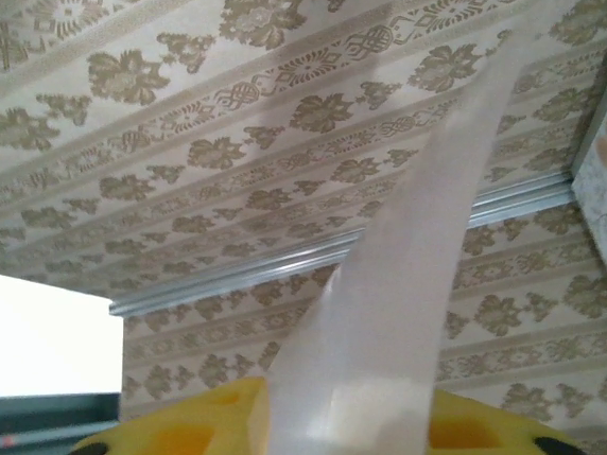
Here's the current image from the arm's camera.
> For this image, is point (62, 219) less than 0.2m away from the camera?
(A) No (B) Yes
(A)
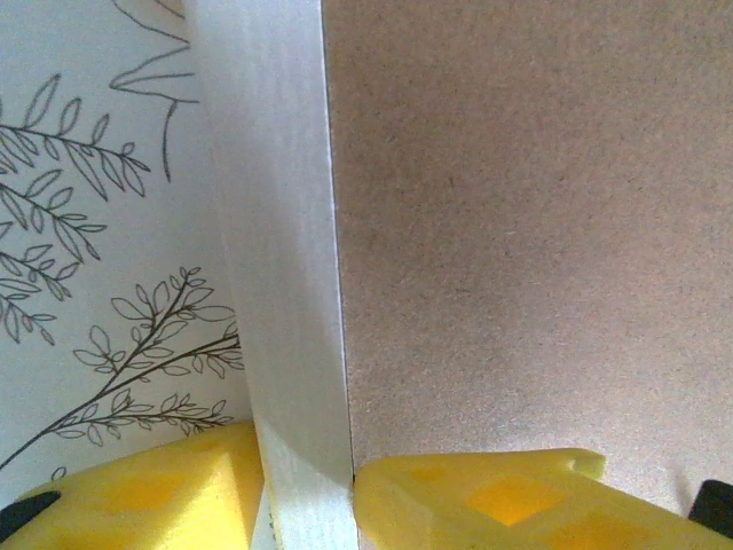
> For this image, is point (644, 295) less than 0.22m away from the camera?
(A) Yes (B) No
(A)
